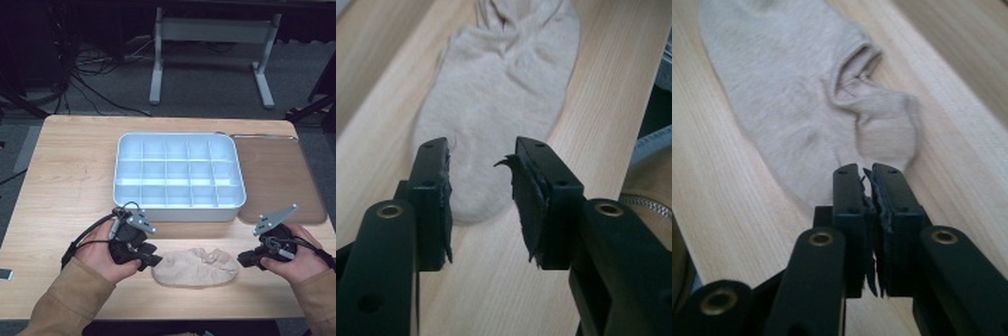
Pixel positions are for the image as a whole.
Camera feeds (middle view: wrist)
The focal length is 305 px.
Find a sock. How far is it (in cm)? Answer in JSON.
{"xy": [500, 90], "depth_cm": 20.5}
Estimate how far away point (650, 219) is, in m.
0.212
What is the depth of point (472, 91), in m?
0.201
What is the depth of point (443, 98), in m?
0.197
